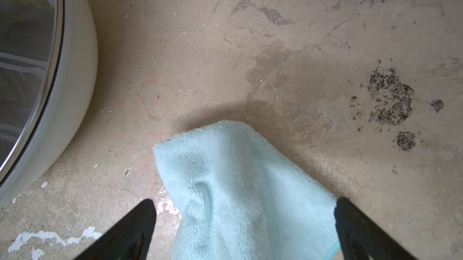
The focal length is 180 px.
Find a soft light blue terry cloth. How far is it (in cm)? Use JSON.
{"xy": [257, 210], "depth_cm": 14.2}
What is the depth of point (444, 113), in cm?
19.0
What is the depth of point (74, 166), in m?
0.212
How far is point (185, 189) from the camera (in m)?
0.156
